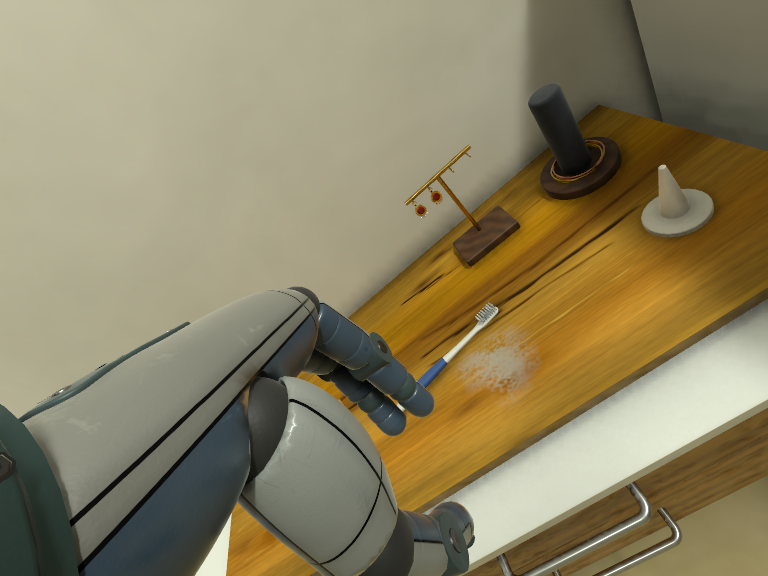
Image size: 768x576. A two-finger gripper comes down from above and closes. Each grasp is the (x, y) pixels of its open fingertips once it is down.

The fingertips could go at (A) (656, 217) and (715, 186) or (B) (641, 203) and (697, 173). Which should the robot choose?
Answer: B

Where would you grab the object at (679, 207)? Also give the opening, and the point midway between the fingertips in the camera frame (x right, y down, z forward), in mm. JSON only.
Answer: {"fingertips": [[648, 196], [692, 182]], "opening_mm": 35, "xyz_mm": [281, -97, 365]}

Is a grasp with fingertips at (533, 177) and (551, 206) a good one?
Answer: No

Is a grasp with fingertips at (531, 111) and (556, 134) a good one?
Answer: Yes

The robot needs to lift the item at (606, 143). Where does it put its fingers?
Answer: [[530, 129], [578, 100]]

